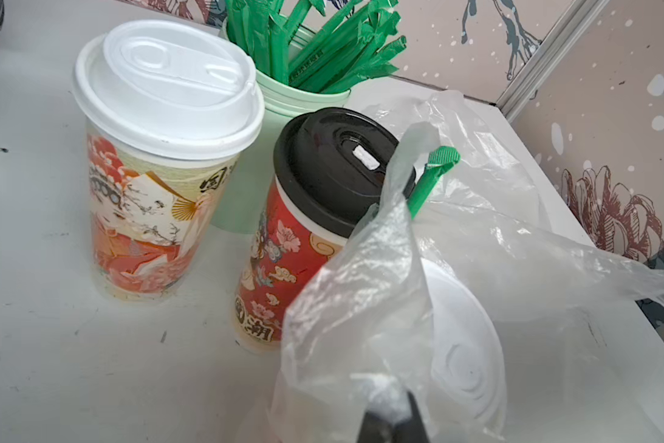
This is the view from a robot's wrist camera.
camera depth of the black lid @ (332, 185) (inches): 8
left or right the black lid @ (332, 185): left
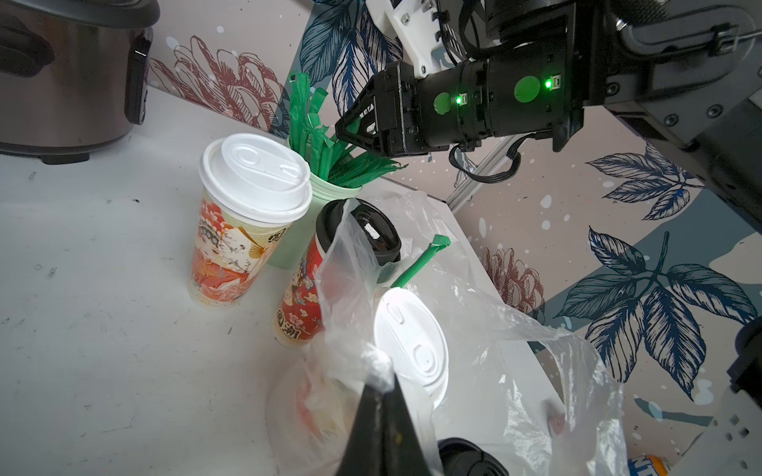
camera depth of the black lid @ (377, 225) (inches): 10
